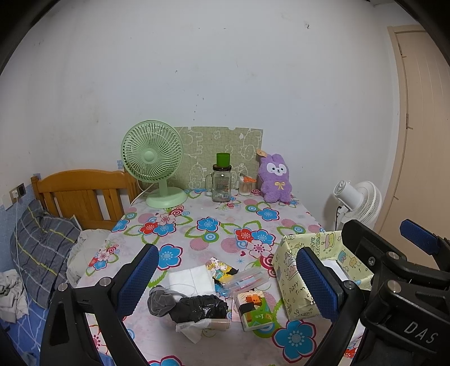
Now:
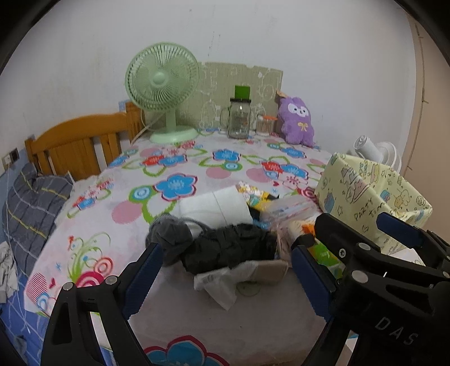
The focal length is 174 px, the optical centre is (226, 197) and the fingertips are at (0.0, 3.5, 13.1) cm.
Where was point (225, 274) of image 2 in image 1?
[192, 325]
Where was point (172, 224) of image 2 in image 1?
[163, 295]
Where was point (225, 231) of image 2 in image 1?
[194, 300]
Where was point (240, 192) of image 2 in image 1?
[209, 269]
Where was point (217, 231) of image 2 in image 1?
[190, 299]
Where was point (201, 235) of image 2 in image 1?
[180, 300]
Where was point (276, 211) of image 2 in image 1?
[233, 284]
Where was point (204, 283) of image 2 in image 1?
[180, 329]
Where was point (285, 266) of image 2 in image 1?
[229, 322]
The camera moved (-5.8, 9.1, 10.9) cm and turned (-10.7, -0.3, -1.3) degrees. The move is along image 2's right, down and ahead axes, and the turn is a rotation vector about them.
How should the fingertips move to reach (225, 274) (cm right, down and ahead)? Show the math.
Match in image 1: (192, 325)
Lens distortion: too large to triangulate
Depth by eye ≈ 14.9 cm
Right of the camera ≈ -0.1 cm
Down from the camera ≈ 7.1 cm
From the fingertips = (right, down, depth) − fingertips = (-0.1, 7.1, 14.9) − (0.0, 3.5, 13.1) = (-0.1, 3.6, 1.8) cm
Between the fingers? no
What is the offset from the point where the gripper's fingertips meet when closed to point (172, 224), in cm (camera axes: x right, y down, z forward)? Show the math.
Match in image 1: (163, 295)
Lens distortion: too large to triangulate
Depth by eye ≈ 18.0 cm
Right of the camera ≈ -5.9 cm
Down from the camera ≈ 3.0 cm
From the fingertips = (right, down, depth) − fingertips = (-5.9, 3.0, 18.0) − (0.0, 3.5, 13.1) = (-5.9, -0.5, 4.9) cm
Between the fingers? no
